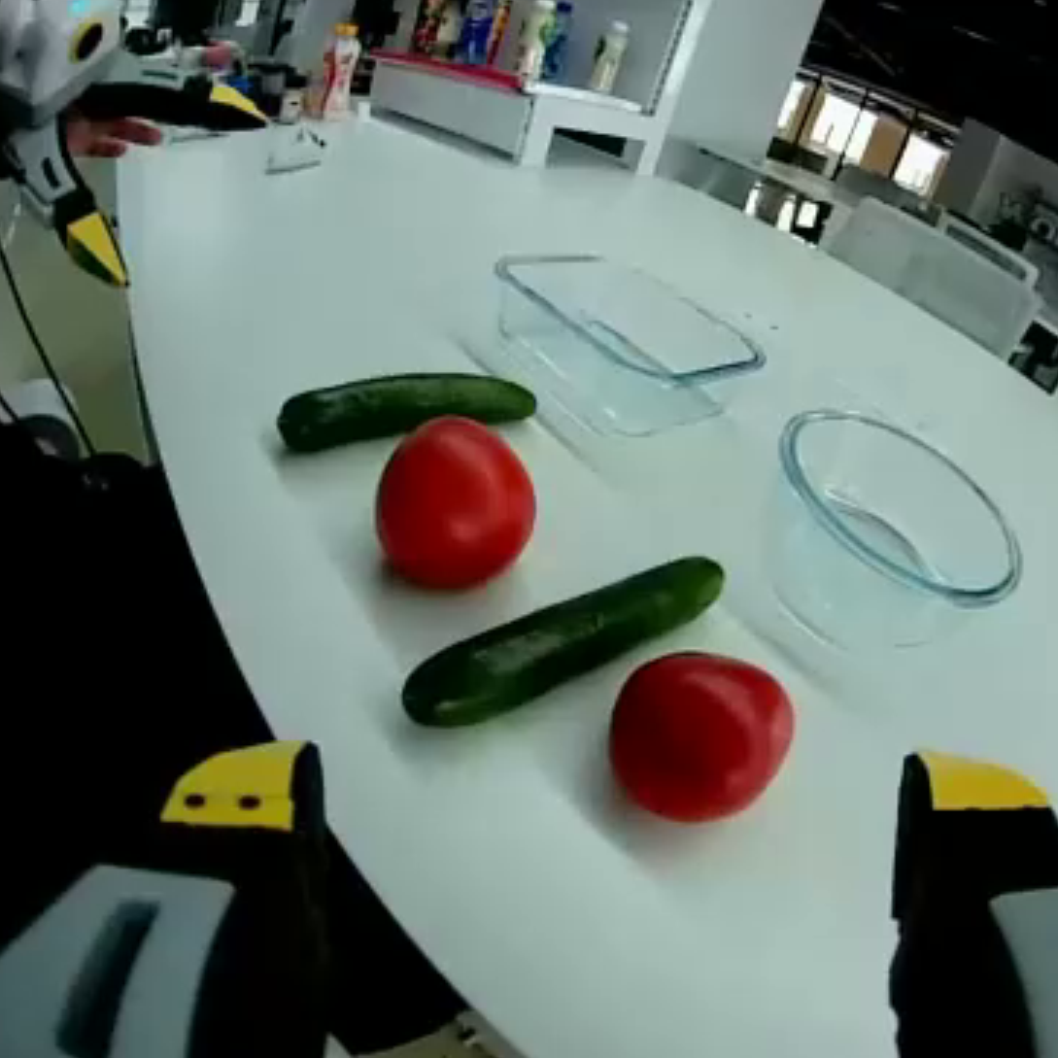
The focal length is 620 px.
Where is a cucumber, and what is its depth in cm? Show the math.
Pixel: (561, 639)
Opposite edges: (549, 606), (579, 676)
Size in the image = √((579 − 549)² + (676 − 606)²) = 76 px
Real size ≈ 3.0 cm
Distance from the camera = focal length × real size ÷ size in the image = 620 × 3.0 ÷ 76 = 24.5 cm
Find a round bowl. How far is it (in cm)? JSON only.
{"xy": [896, 526], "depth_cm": 40.7}
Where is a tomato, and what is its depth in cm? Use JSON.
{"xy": [700, 730], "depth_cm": 18.9}
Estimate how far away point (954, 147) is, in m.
5.281
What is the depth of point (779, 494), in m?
0.408
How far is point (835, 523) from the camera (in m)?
0.287
